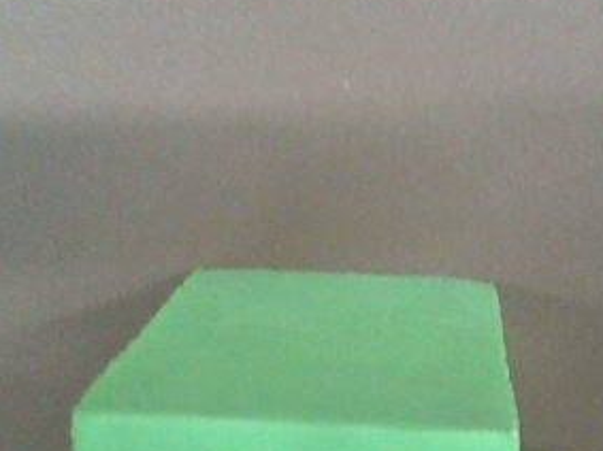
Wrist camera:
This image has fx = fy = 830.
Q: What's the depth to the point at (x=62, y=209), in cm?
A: 16.3cm
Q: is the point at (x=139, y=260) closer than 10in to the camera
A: Yes
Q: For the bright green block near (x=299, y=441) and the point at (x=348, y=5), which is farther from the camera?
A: The point at (x=348, y=5)
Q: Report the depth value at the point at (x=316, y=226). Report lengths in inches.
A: 6.2in
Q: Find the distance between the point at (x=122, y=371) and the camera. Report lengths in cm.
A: 12.1cm
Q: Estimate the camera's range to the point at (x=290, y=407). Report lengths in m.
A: 0.112m
